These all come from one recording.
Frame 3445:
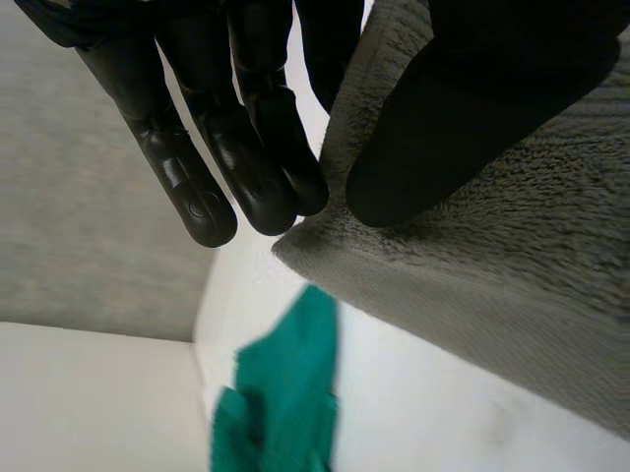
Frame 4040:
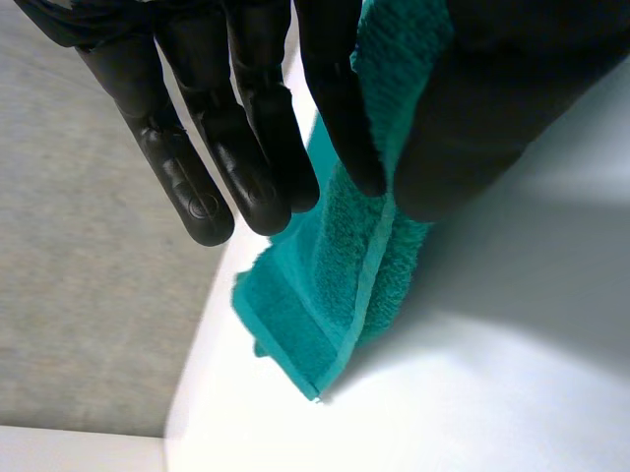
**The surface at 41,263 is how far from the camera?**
About 61.9 cm.

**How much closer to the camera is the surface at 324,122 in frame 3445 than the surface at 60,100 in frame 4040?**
20.3 cm.

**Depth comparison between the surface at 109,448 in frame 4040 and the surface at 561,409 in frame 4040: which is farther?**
The surface at 109,448 in frame 4040.

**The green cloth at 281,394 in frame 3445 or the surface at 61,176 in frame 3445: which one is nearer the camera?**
The green cloth at 281,394 in frame 3445.

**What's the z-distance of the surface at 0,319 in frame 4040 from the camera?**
About 60.6 cm.

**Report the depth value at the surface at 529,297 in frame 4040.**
About 16.5 cm.

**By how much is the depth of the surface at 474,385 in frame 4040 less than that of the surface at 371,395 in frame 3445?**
6.4 cm.

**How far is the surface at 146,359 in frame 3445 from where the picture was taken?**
About 59.9 cm.

